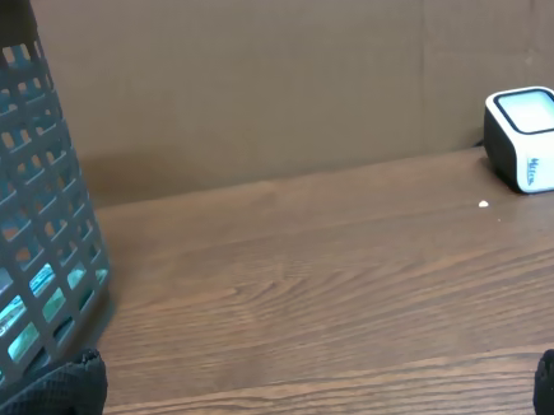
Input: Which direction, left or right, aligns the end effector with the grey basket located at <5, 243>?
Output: left
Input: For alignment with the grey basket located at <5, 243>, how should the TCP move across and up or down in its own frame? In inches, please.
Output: 8.1 to the left, then 2.3 down
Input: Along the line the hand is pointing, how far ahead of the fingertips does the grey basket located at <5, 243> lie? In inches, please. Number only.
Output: 6.7
